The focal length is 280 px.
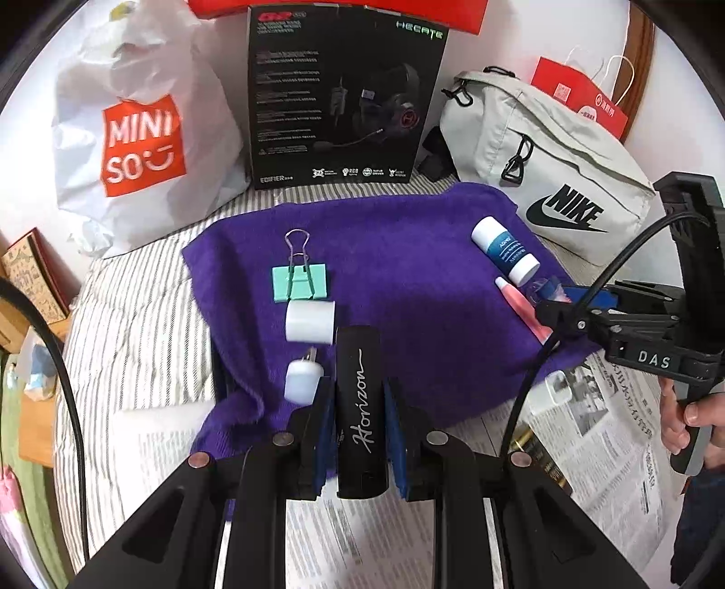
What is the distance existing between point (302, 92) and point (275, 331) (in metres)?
0.24

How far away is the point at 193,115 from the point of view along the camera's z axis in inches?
5.97

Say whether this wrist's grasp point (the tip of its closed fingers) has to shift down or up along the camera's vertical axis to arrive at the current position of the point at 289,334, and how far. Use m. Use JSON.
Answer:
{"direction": "up", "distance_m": 0.022}

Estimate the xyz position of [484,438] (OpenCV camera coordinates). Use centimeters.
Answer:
(9.2, 9.0, 17.3)

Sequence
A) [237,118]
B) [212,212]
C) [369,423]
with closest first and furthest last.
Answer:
[369,423] → [237,118] → [212,212]

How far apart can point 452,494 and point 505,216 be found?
0.32m

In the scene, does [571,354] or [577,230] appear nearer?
[571,354]

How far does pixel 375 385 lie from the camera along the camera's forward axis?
117mm

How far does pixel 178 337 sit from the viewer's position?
0.19 m

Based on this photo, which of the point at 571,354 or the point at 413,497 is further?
the point at 571,354

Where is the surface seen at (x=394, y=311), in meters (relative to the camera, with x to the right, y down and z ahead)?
(0.029, -0.003, 0.221)

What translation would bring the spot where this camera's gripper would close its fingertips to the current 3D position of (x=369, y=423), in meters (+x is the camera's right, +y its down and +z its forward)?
(0.005, 0.009, -0.024)

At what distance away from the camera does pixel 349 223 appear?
256 millimetres

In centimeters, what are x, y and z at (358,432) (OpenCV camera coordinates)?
(0.0, 4.7, 10.4)

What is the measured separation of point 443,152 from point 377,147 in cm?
13.8

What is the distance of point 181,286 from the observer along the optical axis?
0.716ft

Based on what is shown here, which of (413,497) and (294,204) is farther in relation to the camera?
(294,204)

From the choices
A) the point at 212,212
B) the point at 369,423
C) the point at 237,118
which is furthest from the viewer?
the point at 212,212

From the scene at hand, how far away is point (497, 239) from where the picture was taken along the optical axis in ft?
0.82

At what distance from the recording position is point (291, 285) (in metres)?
0.21

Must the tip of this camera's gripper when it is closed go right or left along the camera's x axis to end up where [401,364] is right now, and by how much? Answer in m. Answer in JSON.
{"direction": "right", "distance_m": 0.031}

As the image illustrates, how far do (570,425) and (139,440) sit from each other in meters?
0.35

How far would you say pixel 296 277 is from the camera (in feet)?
0.69

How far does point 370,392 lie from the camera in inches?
4.49

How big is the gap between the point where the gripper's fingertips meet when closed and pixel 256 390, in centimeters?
6.8

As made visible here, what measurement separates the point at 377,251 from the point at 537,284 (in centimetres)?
16.3

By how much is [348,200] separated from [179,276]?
178mm
